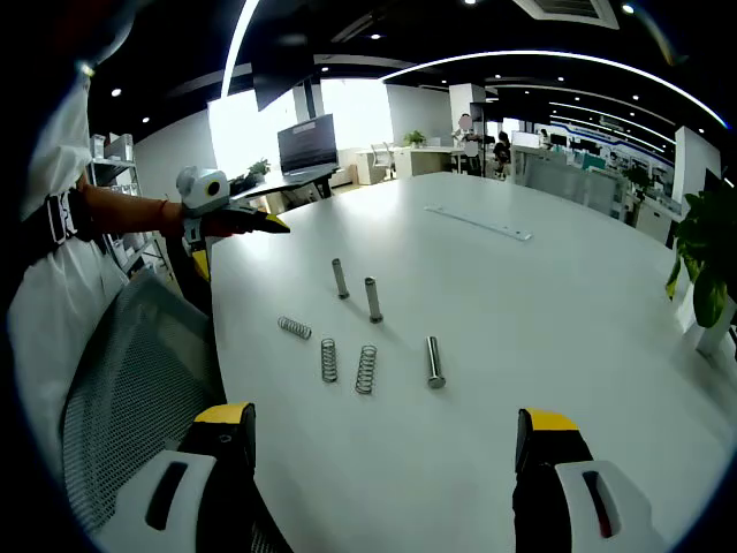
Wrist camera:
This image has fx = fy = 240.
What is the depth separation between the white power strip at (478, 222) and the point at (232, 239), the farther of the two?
about 0.147 metres
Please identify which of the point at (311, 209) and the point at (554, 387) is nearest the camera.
the point at (554, 387)
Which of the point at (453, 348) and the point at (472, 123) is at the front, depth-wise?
the point at (453, 348)
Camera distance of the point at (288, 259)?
about 0.475 metres
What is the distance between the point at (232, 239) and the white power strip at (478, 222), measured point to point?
about 0.726 metres
